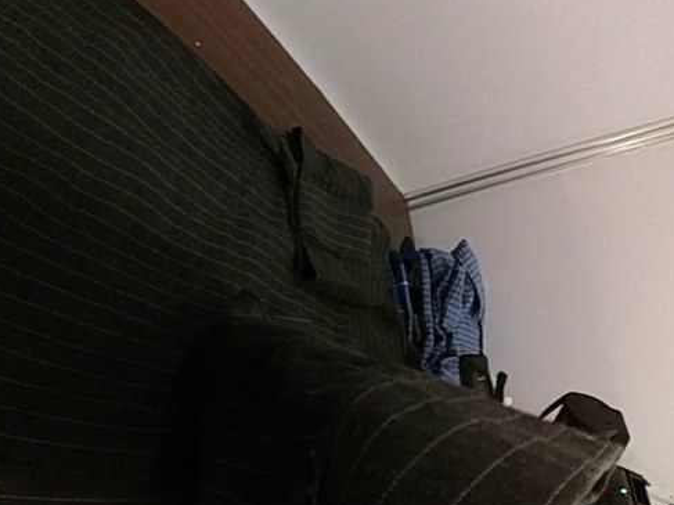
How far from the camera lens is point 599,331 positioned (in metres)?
0.739

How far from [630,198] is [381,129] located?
0.514m

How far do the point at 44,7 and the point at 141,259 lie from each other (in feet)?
0.526

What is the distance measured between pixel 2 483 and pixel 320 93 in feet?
1.889

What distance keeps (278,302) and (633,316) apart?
0.679 m

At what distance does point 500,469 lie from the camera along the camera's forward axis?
7.5cm

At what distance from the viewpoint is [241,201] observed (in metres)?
0.362

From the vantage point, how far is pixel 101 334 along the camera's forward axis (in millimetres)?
209

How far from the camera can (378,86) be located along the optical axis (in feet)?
2.152

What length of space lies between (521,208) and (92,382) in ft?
2.816

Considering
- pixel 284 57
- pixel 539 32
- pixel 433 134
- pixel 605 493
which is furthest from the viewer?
pixel 433 134

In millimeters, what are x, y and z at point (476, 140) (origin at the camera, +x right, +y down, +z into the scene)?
(255, -205, 807)

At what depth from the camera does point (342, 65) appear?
609 millimetres

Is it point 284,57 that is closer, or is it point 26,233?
point 26,233

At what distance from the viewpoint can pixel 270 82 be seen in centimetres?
47.7

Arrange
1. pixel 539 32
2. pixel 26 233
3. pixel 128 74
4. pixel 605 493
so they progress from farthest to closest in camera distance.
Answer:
pixel 539 32 → pixel 605 493 → pixel 128 74 → pixel 26 233

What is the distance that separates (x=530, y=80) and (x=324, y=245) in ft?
1.582

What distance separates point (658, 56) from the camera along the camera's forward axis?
0.618 metres

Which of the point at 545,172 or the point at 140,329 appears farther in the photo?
the point at 545,172

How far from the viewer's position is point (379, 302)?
0.517m

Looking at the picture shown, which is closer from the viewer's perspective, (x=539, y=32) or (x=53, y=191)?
(x=53, y=191)

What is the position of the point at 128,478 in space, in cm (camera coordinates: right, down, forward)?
(-10.3, 11.0, 19.5)

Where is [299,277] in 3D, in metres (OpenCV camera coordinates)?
(-0.033, 0.022, 0.407)
